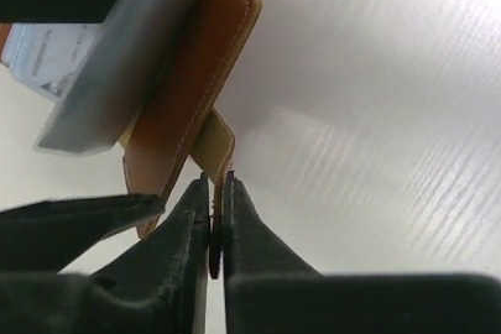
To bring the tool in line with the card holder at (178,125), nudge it left.
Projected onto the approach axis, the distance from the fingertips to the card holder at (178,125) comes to 33 mm.
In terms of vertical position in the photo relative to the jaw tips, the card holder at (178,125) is further up.
